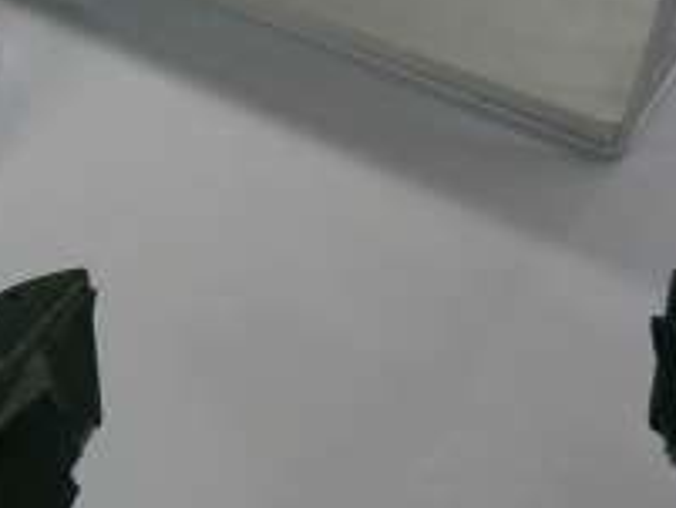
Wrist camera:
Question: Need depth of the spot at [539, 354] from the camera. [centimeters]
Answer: 22.2 cm

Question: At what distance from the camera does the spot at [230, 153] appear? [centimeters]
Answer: 28.2 cm

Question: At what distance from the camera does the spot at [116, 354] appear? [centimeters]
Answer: 23.5 cm

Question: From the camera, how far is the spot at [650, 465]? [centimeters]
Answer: 20.0 cm

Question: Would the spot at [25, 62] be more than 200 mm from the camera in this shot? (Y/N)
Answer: Y

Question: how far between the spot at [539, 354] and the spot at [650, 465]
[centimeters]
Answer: 4.3 cm

